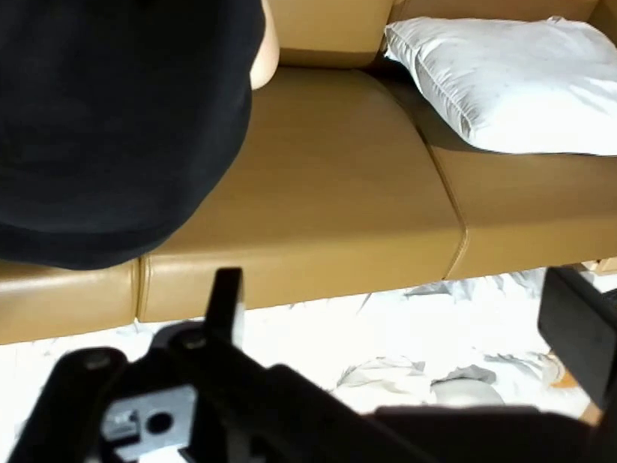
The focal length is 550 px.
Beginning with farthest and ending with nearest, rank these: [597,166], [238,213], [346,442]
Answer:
[597,166] > [238,213] > [346,442]

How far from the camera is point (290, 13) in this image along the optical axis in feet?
3.50

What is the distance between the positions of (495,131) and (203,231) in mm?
547

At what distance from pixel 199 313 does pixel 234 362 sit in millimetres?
765

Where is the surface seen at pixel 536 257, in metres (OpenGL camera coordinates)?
(0.492, -0.057, -1.204)

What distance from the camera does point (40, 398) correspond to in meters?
0.10

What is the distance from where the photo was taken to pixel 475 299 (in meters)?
1.52

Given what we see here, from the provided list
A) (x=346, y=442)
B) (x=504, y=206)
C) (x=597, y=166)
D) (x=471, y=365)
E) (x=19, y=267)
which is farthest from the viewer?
(x=471, y=365)

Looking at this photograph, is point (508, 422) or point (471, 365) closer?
point (508, 422)

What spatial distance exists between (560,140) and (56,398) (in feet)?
3.72

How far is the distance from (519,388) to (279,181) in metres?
1.29

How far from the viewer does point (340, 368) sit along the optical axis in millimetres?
1449

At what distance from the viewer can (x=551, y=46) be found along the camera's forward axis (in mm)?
1172

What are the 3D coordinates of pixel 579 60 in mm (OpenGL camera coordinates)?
(572, 361, -1181)

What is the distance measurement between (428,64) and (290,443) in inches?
42.61

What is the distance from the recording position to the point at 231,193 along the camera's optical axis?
843mm

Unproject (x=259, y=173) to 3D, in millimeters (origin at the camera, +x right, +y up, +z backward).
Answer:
(-80, 94, -890)

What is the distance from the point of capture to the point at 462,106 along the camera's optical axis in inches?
39.35

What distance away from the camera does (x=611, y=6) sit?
1383mm

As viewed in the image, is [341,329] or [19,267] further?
[341,329]

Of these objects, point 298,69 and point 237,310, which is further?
point 298,69

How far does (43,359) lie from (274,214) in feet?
1.77

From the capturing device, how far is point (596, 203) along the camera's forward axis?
123.1 cm
